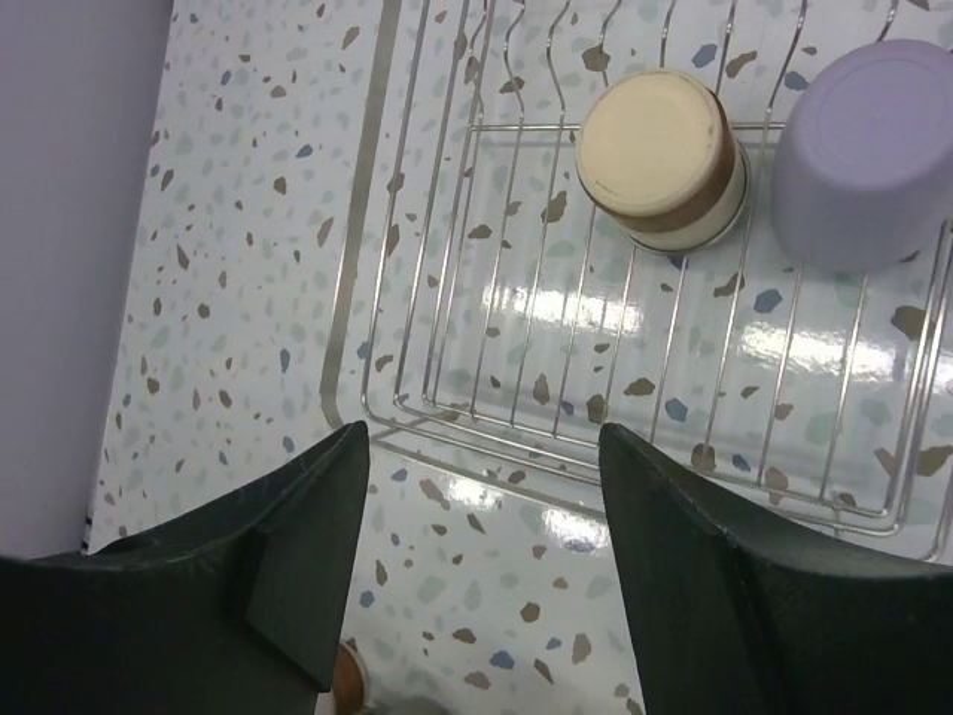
If a divider were set up midway between the lavender cup located at column 864, row 149 and the cream-bottomed cup located at column 658, row 157, which compartment would the lavender cup located at column 864, row 149 end up in, from the camera's view: right or left?
Answer: Right
Which direction in the camera image, right or left, would you advise sending the gripper so it ends up nearer the cream-bottomed cup located at column 658, row 157?
Answer: Right
Would a gripper entering from the right border of the photo reach the lavender cup located at column 864, row 149 sooner than one entering from the left border?
Answer: Yes
